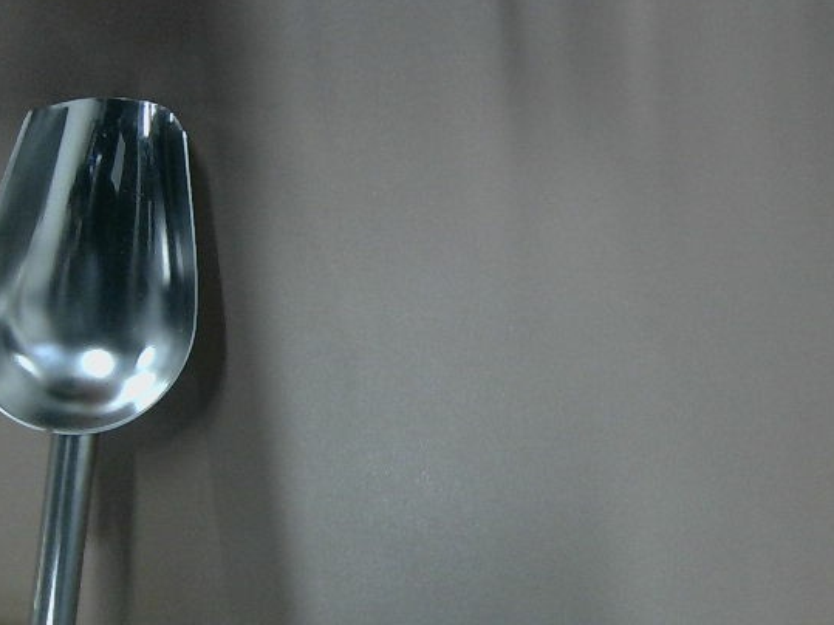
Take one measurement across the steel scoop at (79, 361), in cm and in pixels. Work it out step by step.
Physical size ≈ 21.8 cm
Edges: (79, 99), (79, 594)
Size in pixels = 594 - 99 = 495 px
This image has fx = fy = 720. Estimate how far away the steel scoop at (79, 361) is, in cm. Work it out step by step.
Distance = focal length · physical size / size in pixels = 720 · 21.8 / 495 = 31.7 cm
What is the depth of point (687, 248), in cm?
35.5
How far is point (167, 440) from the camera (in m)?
0.35
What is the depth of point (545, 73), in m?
0.34
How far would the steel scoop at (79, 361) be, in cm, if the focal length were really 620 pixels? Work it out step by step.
Distance = focal length · physical size / size in pixels = 620 · 21.8 / 495 = 27.3 cm
